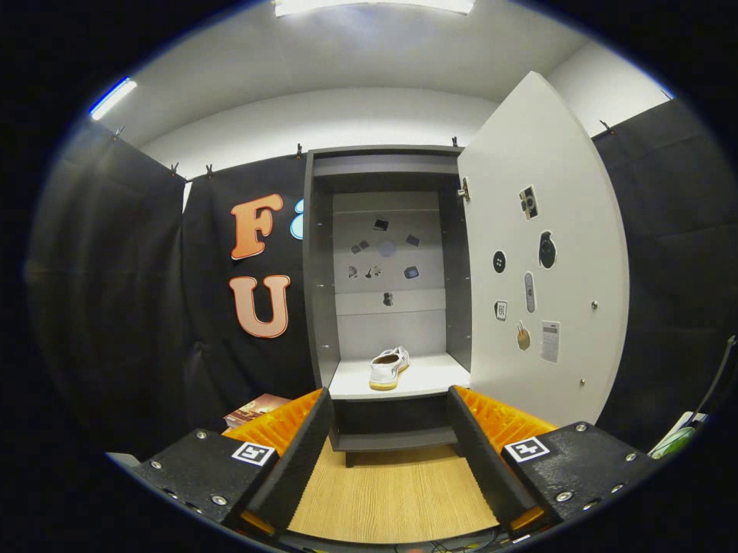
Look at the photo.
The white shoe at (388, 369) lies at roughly 533 mm from the camera.
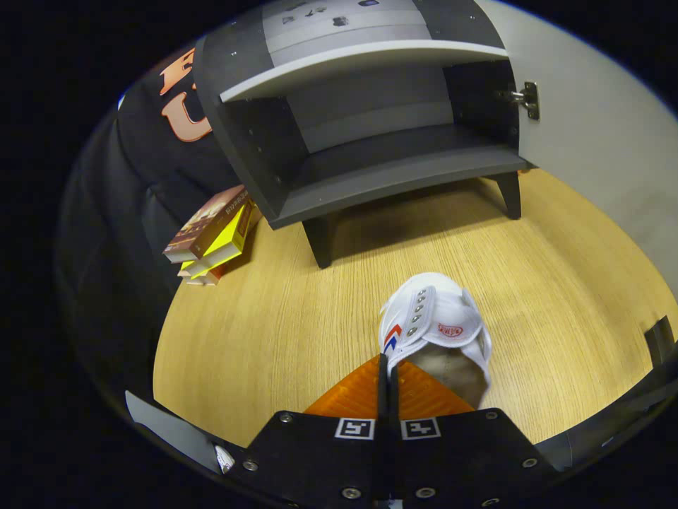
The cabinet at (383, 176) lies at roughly 300 mm from the camera.
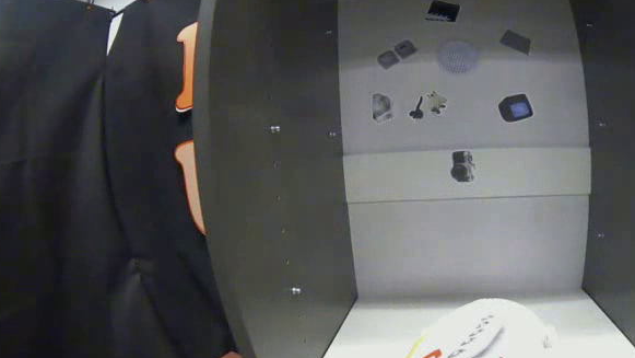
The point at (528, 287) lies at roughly 423 mm from the camera.
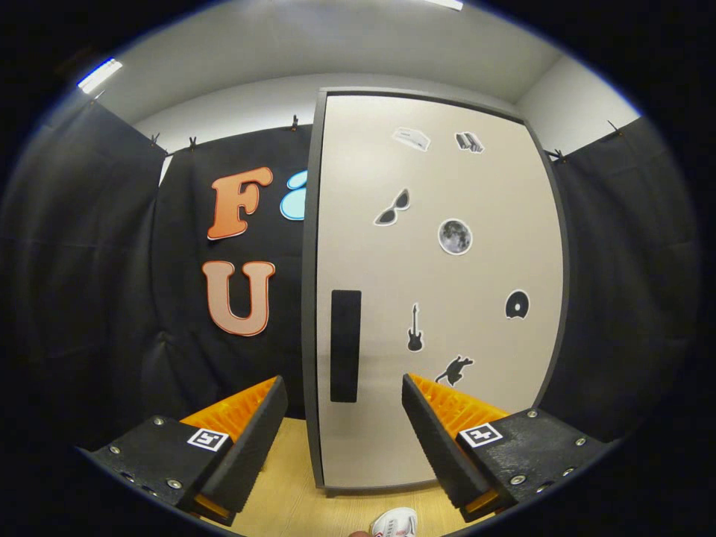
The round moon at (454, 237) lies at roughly 269 mm from the camera.
